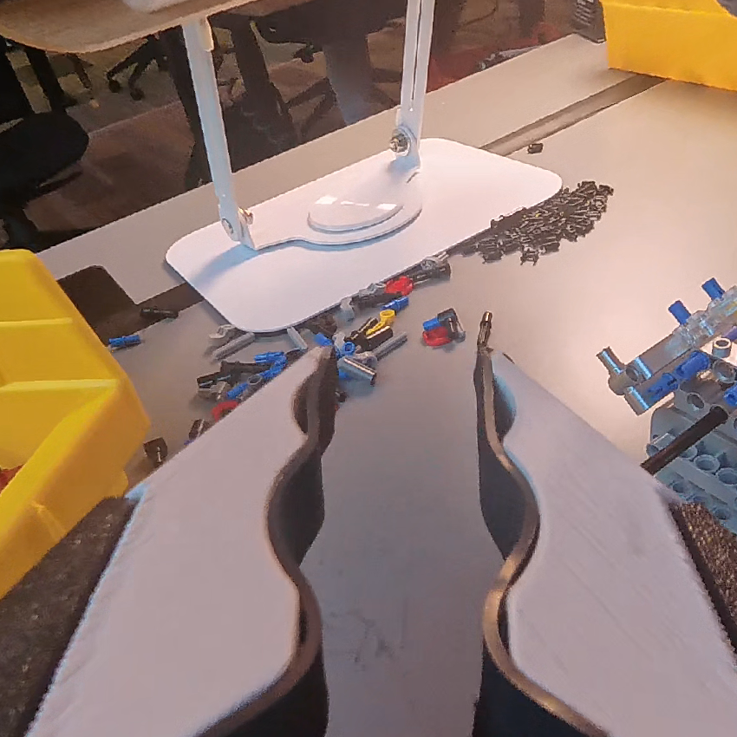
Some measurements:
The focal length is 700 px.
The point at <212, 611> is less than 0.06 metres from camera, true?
No
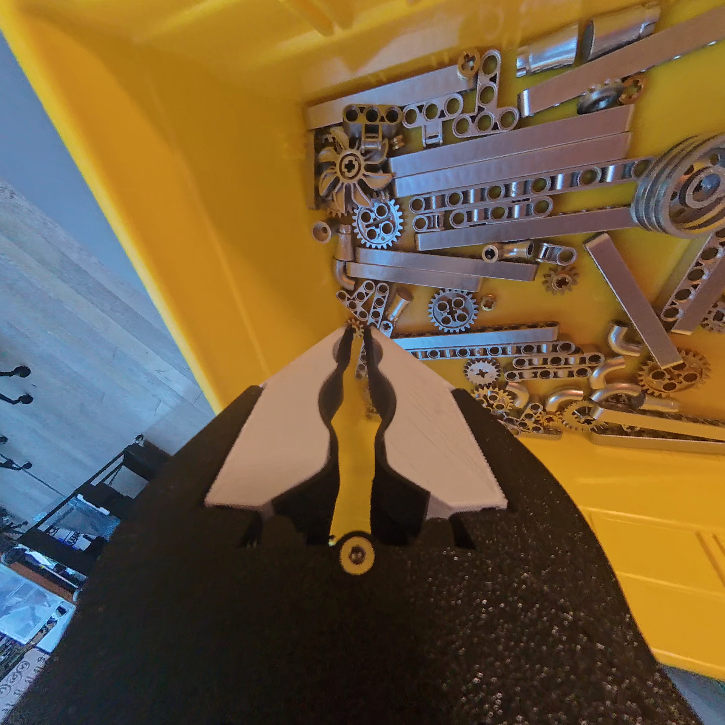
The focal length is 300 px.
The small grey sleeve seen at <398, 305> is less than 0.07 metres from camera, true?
No
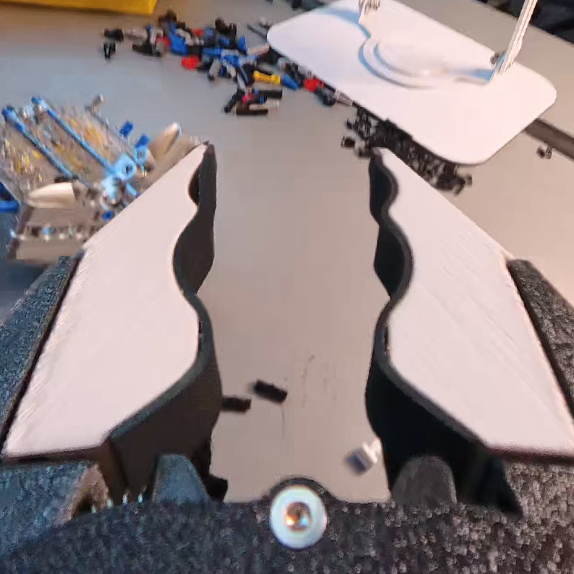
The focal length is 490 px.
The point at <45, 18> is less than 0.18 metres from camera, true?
No
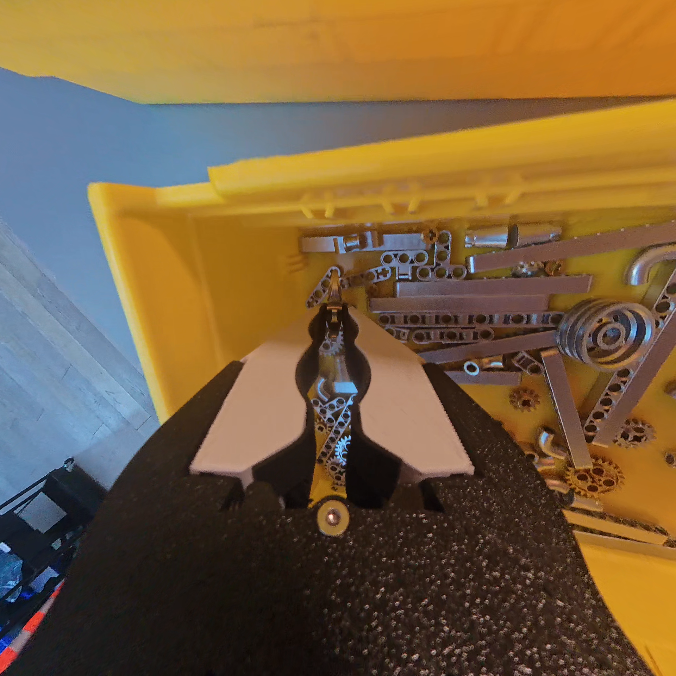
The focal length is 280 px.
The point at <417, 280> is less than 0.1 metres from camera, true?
No
